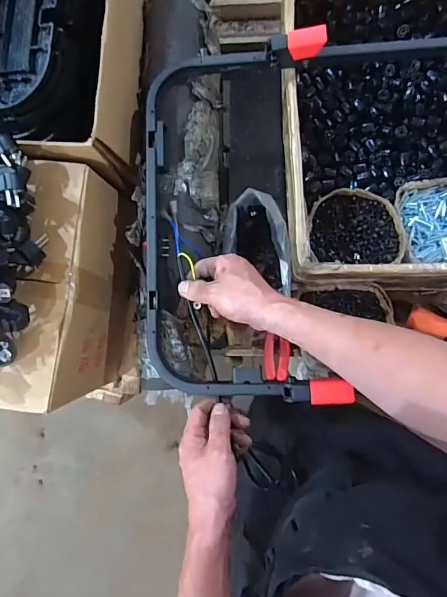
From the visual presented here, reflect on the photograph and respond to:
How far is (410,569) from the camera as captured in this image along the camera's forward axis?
31.6 centimetres

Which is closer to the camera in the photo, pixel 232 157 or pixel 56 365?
pixel 56 365

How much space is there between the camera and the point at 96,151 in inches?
22.17

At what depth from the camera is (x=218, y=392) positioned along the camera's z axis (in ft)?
1.930

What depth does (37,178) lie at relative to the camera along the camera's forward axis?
0.584 m

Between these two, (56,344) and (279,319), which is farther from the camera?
(56,344)

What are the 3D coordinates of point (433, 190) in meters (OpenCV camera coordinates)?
(0.372, -0.196, 0.731)

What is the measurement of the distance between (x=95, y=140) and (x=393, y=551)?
54.3 centimetres

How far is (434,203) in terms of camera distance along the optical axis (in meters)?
0.729

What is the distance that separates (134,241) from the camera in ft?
2.100

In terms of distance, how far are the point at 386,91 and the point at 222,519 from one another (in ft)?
2.364

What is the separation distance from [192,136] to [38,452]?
1.382 meters

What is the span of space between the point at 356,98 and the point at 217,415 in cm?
59.3

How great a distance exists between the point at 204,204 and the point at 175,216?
0.179ft

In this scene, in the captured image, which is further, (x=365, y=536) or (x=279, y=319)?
(x=279, y=319)

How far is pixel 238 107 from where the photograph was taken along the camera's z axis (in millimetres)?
806

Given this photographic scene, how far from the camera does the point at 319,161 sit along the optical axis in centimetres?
73.3

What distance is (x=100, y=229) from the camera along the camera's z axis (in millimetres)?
652

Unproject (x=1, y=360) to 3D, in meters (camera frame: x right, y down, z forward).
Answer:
(-0.284, 0.074, 0.553)

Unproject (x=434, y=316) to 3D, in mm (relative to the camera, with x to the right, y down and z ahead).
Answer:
(389, 27, 791)

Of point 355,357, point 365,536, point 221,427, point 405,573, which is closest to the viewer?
point 405,573

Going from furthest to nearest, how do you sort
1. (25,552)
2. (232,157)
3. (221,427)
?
1. (25,552)
2. (232,157)
3. (221,427)

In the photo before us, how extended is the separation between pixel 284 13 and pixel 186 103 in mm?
225
